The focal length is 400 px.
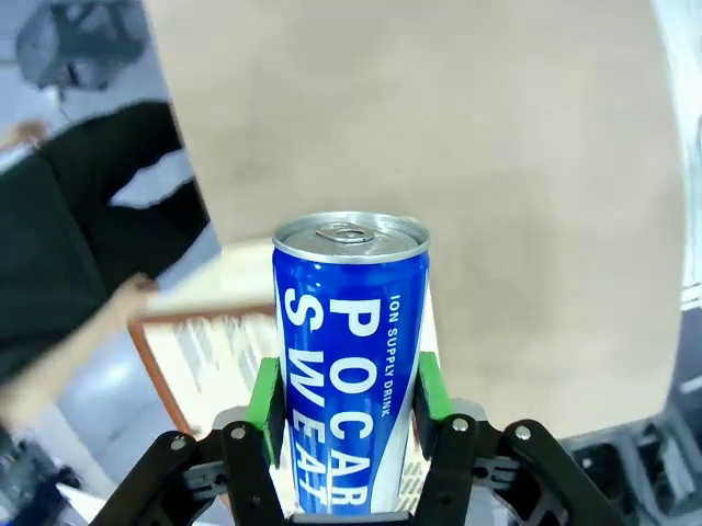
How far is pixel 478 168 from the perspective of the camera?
0.403m

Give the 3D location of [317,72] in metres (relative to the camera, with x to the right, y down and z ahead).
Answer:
(-0.036, -0.214, 0.398)

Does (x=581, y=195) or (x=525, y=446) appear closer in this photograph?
(x=525, y=446)

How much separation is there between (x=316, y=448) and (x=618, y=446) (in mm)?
1696

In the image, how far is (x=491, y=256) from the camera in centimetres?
43.6

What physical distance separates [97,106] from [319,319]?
6.005 feet

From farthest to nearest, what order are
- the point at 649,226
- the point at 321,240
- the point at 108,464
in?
the point at 108,464 > the point at 649,226 > the point at 321,240

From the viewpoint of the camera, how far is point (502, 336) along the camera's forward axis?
47.0 cm

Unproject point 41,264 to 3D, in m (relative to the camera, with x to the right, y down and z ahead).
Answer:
(-0.517, -0.008, 0.525)

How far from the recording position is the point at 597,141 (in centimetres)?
36.2

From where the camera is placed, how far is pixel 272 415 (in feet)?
0.385

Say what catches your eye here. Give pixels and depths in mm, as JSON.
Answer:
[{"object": "slim blue metal can", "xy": [350, 362], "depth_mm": 114}]

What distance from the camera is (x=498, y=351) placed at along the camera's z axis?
1.570ft

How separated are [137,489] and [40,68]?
1514 millimetres

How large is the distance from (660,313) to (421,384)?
1.568 feet

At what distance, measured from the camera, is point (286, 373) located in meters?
0.127

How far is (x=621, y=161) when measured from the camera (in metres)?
0.363

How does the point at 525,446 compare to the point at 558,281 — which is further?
the point at 558,281
